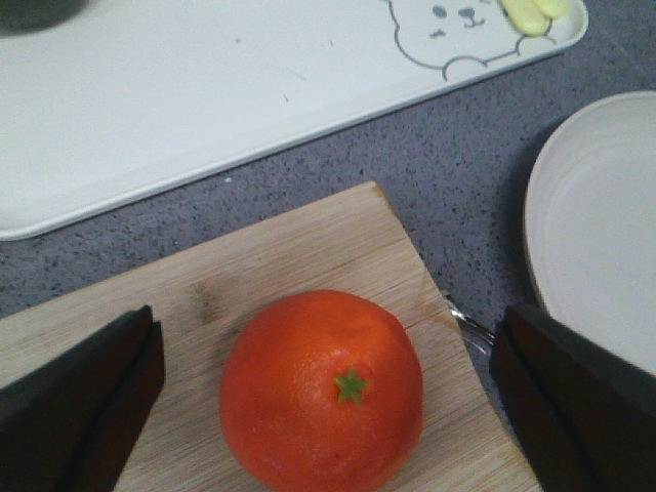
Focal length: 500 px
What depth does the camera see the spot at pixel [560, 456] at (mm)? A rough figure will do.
approx. 82 millimetres
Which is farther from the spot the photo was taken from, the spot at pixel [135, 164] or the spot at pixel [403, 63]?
the spot at pixel [403, 63]
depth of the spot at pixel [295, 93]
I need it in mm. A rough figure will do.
approx. 279 millimetres
